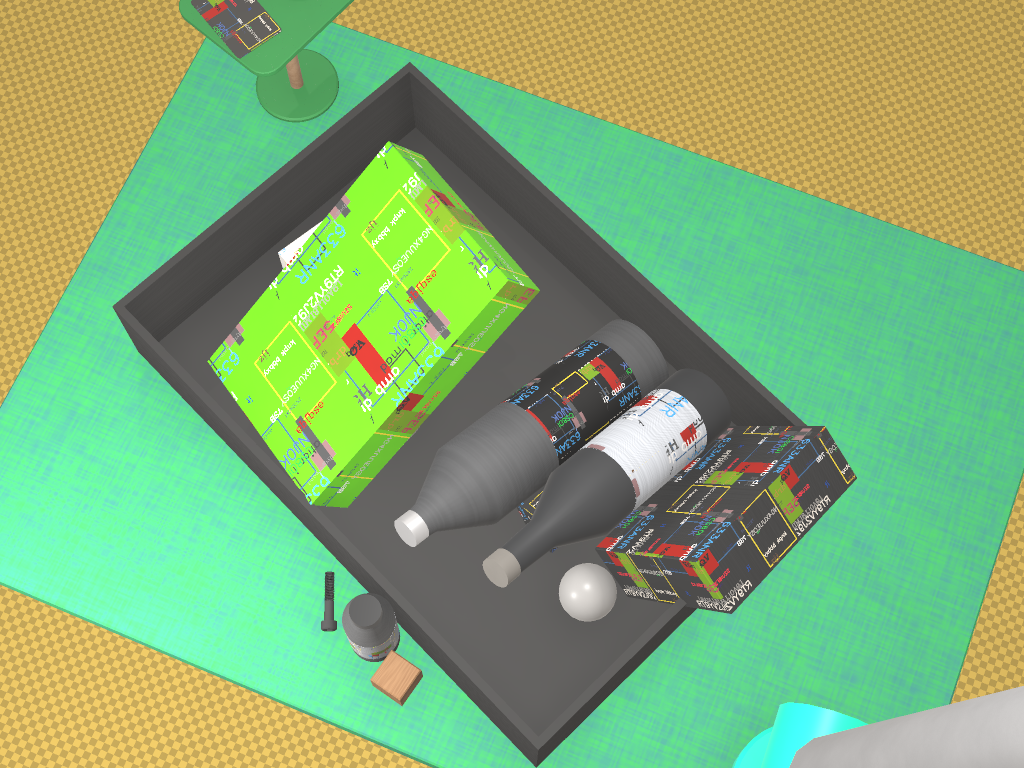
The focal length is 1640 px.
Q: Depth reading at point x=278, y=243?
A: 1.77 m
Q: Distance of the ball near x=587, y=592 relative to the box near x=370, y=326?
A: 0.33 m
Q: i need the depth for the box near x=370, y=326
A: 1.53 m
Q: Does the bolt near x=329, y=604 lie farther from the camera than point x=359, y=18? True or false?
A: false
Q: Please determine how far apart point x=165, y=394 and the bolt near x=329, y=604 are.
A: 0.29 m
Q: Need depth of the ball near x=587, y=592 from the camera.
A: 1.58 m
